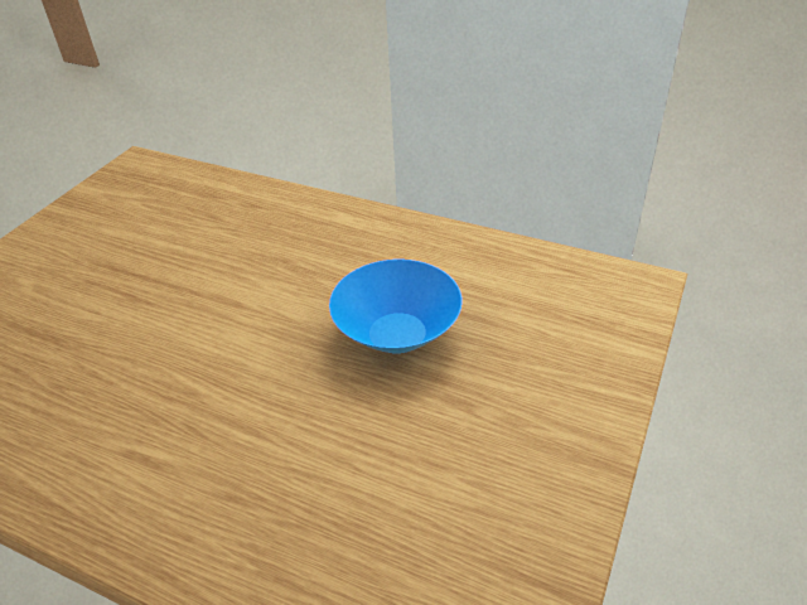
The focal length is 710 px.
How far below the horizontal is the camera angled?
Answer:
about 42 degrees
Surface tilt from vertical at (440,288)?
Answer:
about 37 degrees
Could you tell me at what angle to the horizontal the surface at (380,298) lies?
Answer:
about 49 degrees
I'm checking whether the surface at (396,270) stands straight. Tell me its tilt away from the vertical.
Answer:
about 36 degrees
